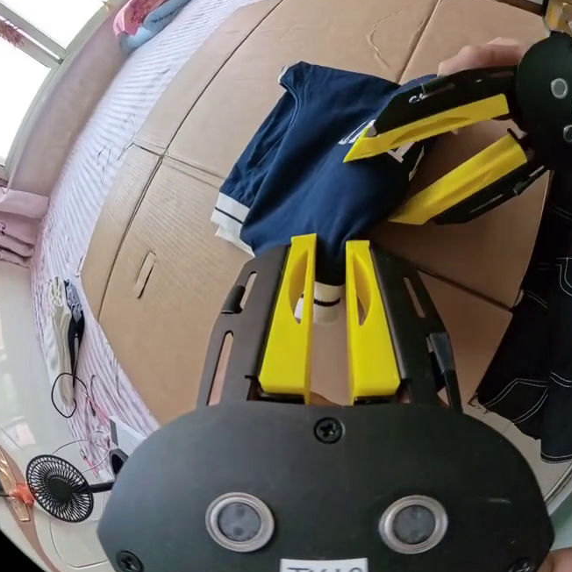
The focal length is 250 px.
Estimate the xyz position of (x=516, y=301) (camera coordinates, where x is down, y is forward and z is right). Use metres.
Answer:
(0.031, 0.203, 0.257)

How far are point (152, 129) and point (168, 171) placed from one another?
262mm

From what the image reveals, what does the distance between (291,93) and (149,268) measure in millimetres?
459

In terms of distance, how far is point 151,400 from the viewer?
1.599 ft

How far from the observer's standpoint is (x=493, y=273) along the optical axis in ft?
0.731

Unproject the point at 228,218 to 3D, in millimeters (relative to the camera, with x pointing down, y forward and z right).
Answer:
(-108, 389, -96)

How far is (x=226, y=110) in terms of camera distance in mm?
456

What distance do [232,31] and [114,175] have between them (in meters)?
0.675

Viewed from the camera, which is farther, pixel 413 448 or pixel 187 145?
pixel 187 145

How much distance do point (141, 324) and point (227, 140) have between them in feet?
1.424

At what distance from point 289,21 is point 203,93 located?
31.0cm

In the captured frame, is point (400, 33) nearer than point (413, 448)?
No

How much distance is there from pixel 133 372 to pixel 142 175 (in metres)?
0.508

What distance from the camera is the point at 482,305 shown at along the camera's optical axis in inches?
8.99

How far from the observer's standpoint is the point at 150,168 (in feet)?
1.872

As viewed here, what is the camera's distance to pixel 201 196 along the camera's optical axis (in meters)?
0.453

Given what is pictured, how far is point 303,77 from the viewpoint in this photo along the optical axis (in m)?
0.304

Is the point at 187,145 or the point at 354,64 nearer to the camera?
the point at 354,64

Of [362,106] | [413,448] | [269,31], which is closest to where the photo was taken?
[413,448]

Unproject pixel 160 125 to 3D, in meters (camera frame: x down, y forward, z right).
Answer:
(-0.449, 0.589, -0.393)

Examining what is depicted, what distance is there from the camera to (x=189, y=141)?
0.503 metres

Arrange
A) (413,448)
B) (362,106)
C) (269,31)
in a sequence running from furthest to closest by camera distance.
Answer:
(269,31)
(362,106)
(413,448)

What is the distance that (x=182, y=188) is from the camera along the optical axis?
486 millimetres
